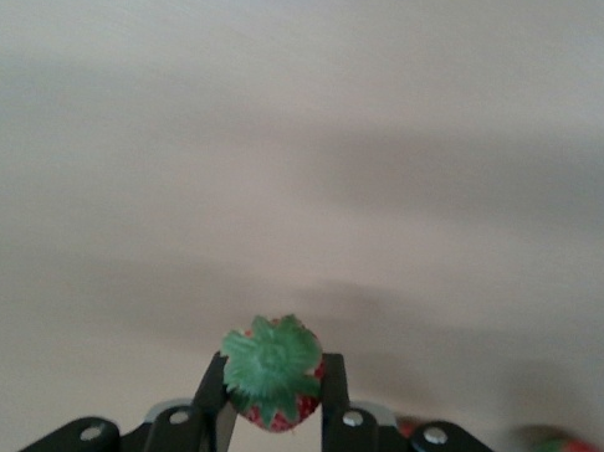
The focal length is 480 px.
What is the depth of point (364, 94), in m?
0.180
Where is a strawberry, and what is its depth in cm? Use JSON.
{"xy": [275, 359], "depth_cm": 13.9}
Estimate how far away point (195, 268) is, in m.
0.208
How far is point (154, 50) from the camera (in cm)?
18.6
